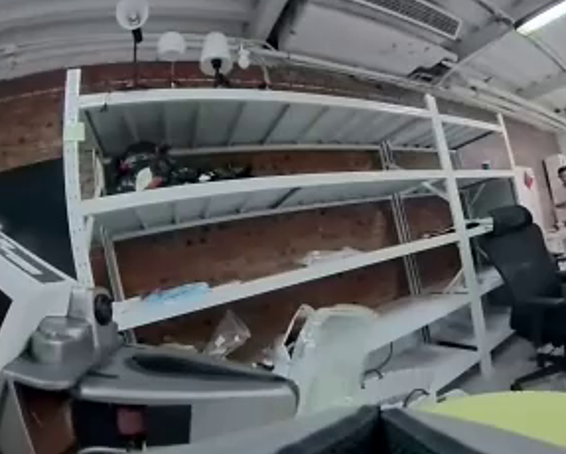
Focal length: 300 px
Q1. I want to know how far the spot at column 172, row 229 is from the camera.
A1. Roughly 1.81 m.

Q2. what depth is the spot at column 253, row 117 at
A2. Roughly 1.63 m.

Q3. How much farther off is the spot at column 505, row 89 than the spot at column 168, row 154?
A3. Roughly 2.11 m.

